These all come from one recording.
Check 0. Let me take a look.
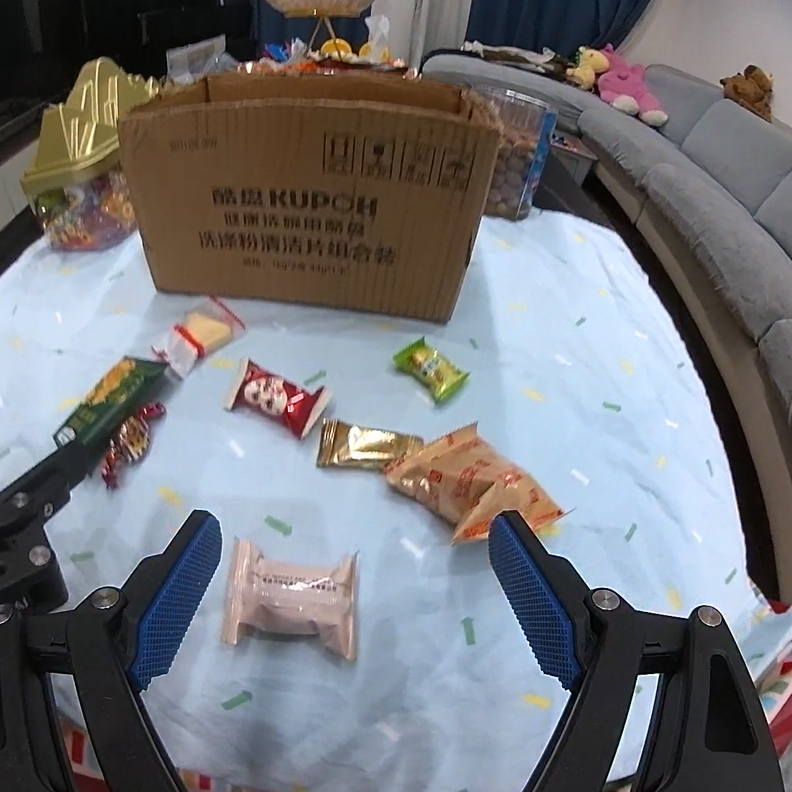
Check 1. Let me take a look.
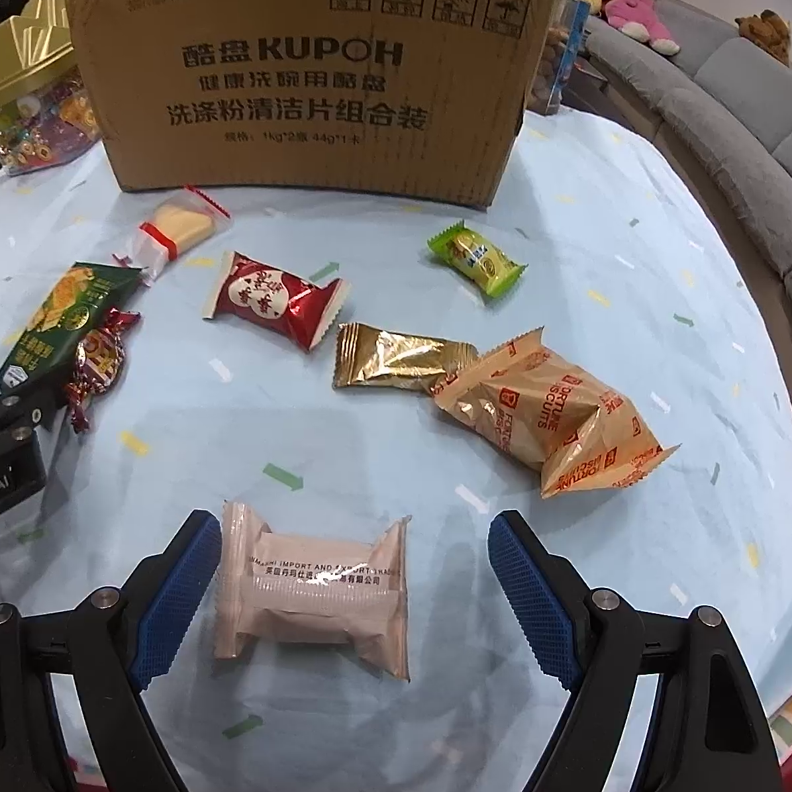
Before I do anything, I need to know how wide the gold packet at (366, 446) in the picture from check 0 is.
0.024 m
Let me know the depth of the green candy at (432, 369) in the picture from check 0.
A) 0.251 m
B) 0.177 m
A
